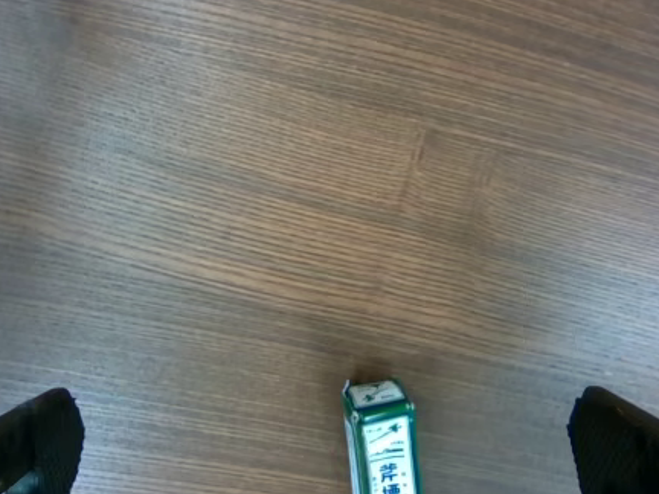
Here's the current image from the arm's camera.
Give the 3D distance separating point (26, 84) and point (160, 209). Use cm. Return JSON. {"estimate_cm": 7.9}
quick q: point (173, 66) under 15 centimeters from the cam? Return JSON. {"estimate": false}
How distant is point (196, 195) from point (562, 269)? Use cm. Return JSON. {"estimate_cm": 18.6}
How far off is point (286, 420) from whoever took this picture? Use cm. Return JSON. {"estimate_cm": 24.7}
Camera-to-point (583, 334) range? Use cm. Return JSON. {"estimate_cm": 25.9}
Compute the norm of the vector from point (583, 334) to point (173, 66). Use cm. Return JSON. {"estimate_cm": 24.3}
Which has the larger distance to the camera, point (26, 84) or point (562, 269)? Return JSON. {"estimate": "point (562, 269)"}
